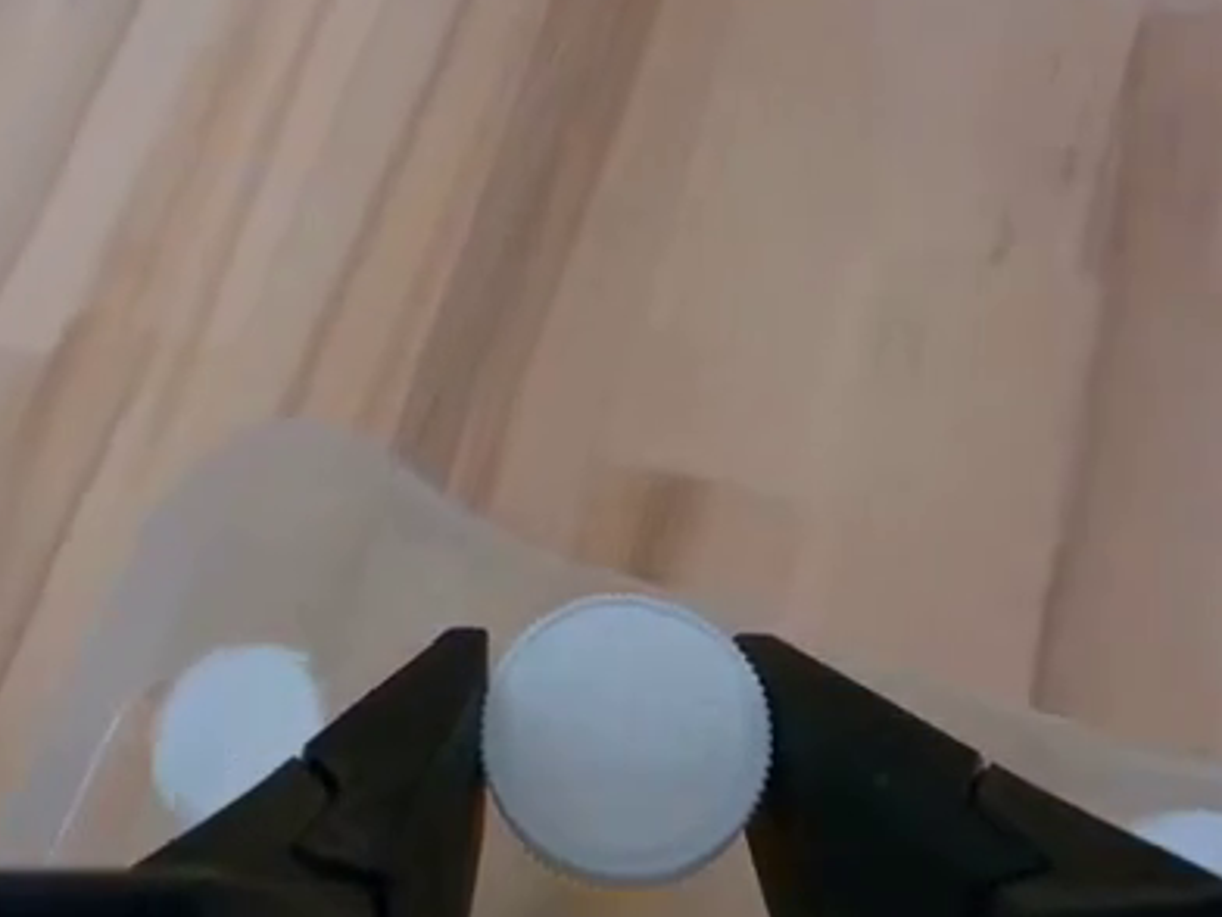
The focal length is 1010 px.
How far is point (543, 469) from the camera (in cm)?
21.0
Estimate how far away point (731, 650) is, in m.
0.097
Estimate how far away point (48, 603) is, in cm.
21.4
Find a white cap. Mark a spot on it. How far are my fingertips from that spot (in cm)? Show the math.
Where the fingertips would meet: at (624, 695), depth ≈ 11.0 cm
White cap: at (625, 712), depth ≈ 9.5 cm
Ahead = object depth - fingertip depth = 9.5 - 11.0 = -1.5 cm
Right of the fingertips ≈ -0.1 cm
Down from the fingertips ≈ -0.1 cm
Distance = √(ahead² + right² + down²) = √((-1.5)² + (-0.1)² + (-0.1)²) = 1.5 cm
